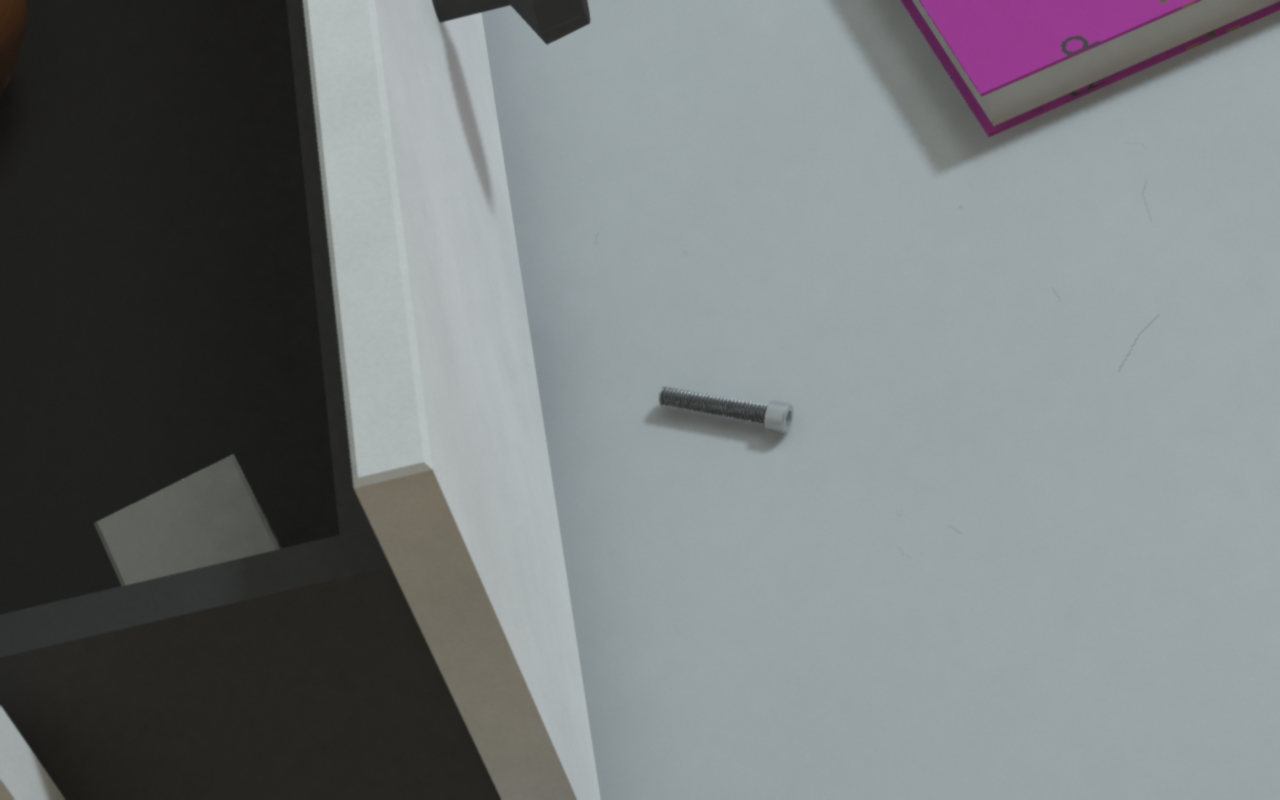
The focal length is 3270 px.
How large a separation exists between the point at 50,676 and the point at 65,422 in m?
0.163

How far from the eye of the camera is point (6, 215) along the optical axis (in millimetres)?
705

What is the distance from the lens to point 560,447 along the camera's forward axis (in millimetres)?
659

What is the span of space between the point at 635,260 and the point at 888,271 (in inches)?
2.13

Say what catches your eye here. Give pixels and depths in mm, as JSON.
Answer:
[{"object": "bolt", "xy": [728, 407], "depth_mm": 650}]

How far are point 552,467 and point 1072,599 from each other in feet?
0.361

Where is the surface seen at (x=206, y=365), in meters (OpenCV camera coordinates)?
(-0.089, -0.007, 0.669)

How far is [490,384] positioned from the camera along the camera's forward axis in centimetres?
57.2

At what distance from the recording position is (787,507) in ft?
2.096

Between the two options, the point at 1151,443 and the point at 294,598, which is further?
the point at 1151,443

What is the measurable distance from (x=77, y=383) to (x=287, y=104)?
0.080m

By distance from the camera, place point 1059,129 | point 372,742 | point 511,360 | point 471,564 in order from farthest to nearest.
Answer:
point 1059,129 > point 511,360 > point 372,742 > point 471,564

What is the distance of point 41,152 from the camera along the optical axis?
714 millimetres

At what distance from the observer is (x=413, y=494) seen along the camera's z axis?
1.585 feet

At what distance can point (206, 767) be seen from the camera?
0.537 metres

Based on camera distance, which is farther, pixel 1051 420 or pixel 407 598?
pixel 1051 420

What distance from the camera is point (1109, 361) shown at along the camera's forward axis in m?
0.644

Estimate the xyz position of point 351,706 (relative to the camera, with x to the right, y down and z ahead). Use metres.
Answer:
(-0.047, 0.049, 0.528)
